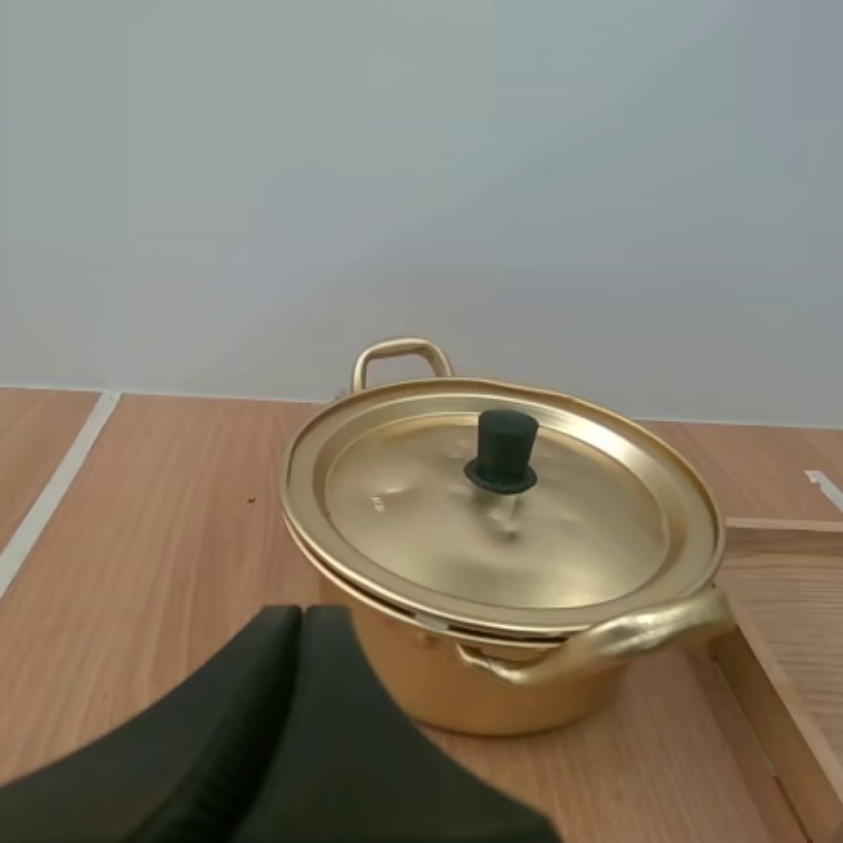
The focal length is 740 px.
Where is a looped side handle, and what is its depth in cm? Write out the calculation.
Pixel: (695, 618)
Opposite edges: (481, 669), (729, 613)
Apparent size = √((729 - 481)² + (669 - 613)²) = 254 px
Actual size ≈ 7.4 cm
Depth = focal length · actual size / apparent size = 740 · 7.4 / 254 = 21.6 cm
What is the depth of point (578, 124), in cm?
40.7
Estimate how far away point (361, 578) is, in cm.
23.6
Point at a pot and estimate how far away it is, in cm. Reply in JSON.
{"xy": [513, 540], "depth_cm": 25.6}
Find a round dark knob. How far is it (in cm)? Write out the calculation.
Pixel: (500, 469)
Opposite edges: (500, 492), (503, 411)
Apparent size = √((503 - 500)² + (492 - 411)²) = 81 px
Actual size ≈ 3.1 cm
Depth = focal length · actual size / apparent size = 740 · 3.1 / 81 = 28.3 cm
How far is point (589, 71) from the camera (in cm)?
39.3
